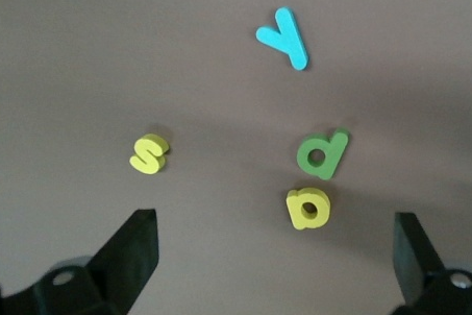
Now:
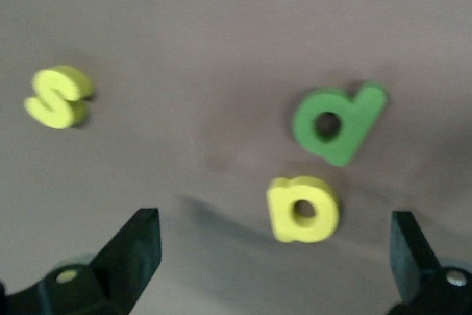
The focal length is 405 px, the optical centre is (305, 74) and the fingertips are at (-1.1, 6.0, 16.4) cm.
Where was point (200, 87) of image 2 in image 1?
[237, 140]
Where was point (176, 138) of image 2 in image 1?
[224, 171]
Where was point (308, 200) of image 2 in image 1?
[311, 202]
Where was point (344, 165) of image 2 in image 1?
[329, 179]
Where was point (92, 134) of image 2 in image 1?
[171, 174]
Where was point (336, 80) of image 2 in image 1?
[319, 129]
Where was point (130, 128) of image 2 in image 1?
[195, 168]
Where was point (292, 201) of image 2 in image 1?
[301, 204]
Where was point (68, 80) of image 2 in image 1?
[154, 143]
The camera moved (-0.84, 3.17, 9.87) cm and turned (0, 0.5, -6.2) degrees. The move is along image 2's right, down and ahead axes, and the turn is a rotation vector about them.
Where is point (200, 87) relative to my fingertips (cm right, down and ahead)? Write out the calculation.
Match in image 1: (237, 140)
Lens distortion: small
With the camera's turn undone = (237, 140) rotated by (0, -0.5, 6.2) degrees = (227, 132)
Disparity in y = 132 - 87 = 45 px
Pixels from centre = 132 - 74 = 58 px
Depth = (focal length * move down - pixels from centre * move ahead) / disparity = (405 * 3.17 - 58 * 9.87) / 45 = (1283.85 - 572.46) / 45 = 711.39 / 45 = 15.8 cm
Right of the camera = (x - centre x) * depth / focal length = (200 - 305) * 15.8 / 405 = -4.1 cm
Down from the camera = (y - centre y) * depth / focal length = (87 - 74) * 15.8 / 405 = 0.5 cm
From the fingertips = (right, down, depth) - fingertips = (-4.1, 0.5, 15.8) - (-1.1, 6.0, 16.4) = (-3.0, -5.5, -0.6) cm
Between the fingers? no
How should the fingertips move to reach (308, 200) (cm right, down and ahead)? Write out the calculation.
Match in image 1: (311, 202)
Lens distortion: small, but the parallax is too slight for a reliable depth
Estimated depth ≈ 15.1 cm
Right of the camera = (x - centre x) * depth / focal length = (308 - 305) * 15.1 / 405 = 0.1 cm
Down from the camera = (y - centre y) * depth / focal length = (200 - 74) * 15.1 / 405 = 4.7 cm
From the fingertips = (right, down, depth) - fingertips = (0.1, 4.7, 15.1) - (-1.1, 6.0, 16.4) = (1.2, -1.3, -1.3) cm
Between the fingers? maybe
